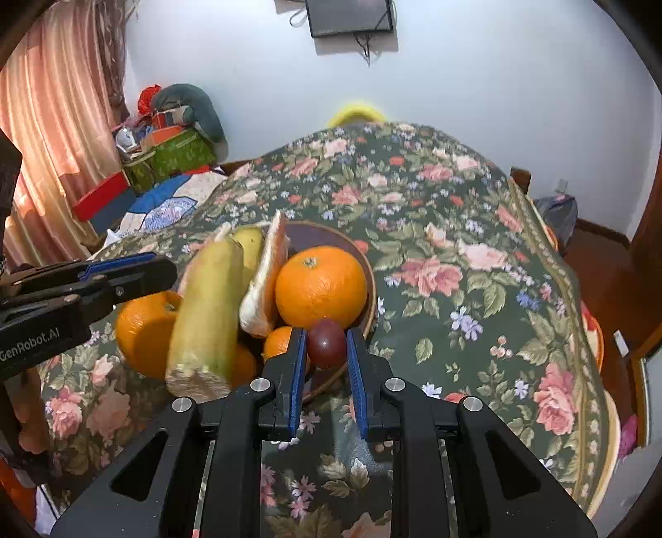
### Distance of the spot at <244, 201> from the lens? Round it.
43 centimetres, roughly.

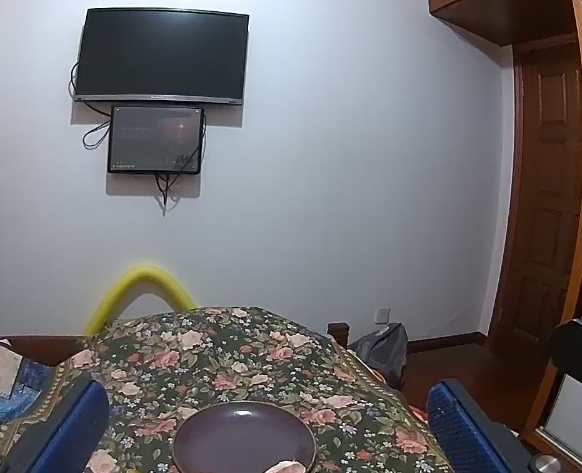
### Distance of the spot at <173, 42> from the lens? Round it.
145 centimetres, roughly.

